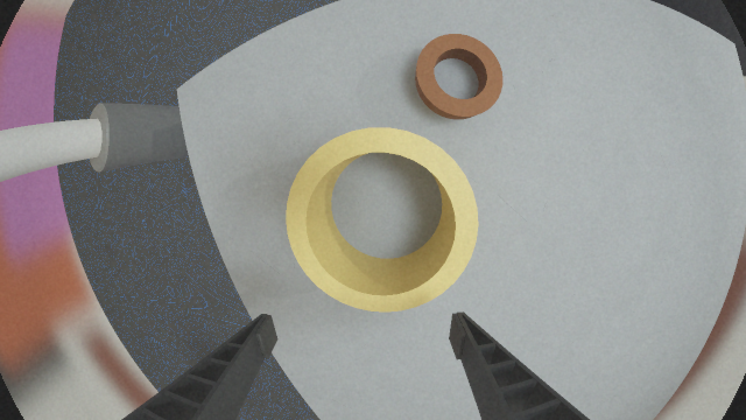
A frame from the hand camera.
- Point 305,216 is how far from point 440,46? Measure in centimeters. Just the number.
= 12.3
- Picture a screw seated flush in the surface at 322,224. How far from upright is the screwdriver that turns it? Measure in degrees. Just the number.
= 90
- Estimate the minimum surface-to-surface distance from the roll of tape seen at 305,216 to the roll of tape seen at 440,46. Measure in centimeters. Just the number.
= 2.1
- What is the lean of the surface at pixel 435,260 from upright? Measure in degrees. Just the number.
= 0
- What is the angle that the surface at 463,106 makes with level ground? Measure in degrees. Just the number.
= 0
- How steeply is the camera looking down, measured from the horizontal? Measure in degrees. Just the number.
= 74
